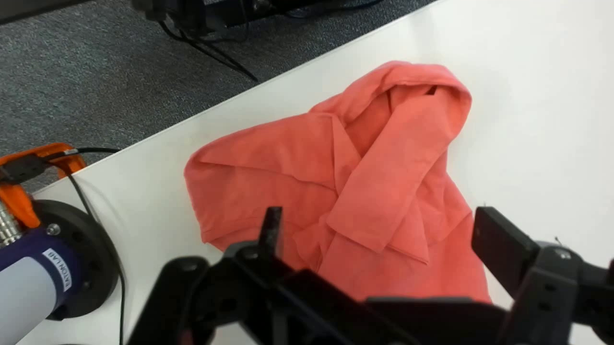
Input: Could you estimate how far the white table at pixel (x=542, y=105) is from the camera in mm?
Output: 371mm.
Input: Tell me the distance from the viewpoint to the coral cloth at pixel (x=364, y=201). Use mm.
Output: 358mm.
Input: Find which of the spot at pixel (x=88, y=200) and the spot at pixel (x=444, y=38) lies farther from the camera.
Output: The spot at pixel (x=88, y=200).
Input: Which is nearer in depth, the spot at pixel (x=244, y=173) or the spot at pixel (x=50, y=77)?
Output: The spot at pixel (x=244, y=173).
